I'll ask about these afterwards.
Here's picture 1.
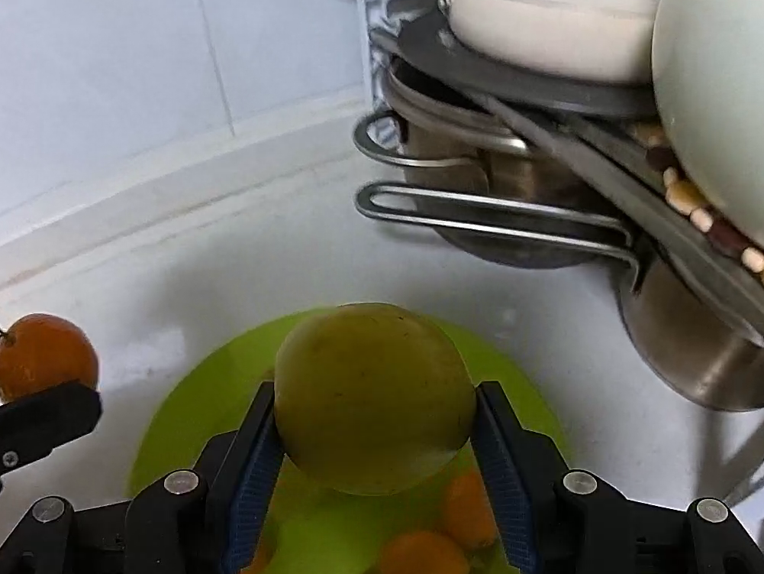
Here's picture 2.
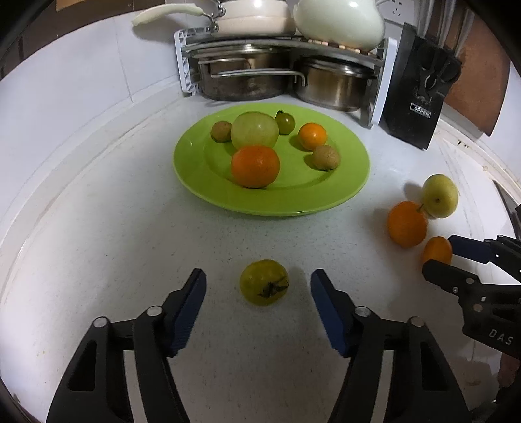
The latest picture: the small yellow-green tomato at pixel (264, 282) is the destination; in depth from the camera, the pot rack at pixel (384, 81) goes closer
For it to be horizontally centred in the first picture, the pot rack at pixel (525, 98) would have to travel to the left.
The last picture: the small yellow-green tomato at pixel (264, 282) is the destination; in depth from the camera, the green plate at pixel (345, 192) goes closer
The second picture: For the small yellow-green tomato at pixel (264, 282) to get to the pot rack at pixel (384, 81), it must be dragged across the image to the right.
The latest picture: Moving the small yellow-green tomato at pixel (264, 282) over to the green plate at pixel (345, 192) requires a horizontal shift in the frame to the right.
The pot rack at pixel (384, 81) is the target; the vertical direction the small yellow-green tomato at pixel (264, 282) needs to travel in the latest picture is up.
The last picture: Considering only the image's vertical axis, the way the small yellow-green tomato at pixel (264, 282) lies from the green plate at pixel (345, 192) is down.
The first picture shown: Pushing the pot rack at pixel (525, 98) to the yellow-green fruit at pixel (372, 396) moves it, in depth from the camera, closer
